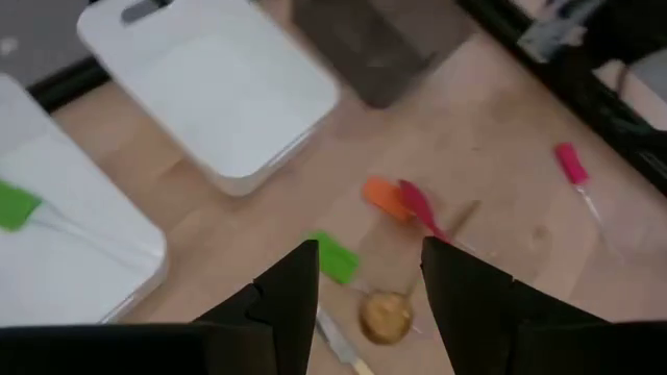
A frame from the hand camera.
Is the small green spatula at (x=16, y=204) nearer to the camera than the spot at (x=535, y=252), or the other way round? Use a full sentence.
In this photo, of the spot at (x=535, y=252) and the small green spatula at (x=16, y=204), the one closer to the camera is the small green spatula at (x=16, y=204).
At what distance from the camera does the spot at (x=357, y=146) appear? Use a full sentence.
Along the camera's viewing axis, the spot at (x=357, y=146) is 39.2 cm out.
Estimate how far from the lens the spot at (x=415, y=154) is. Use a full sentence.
From where the picture was taken, the spot at (x=415, y=154) is about 40.8 cm away.
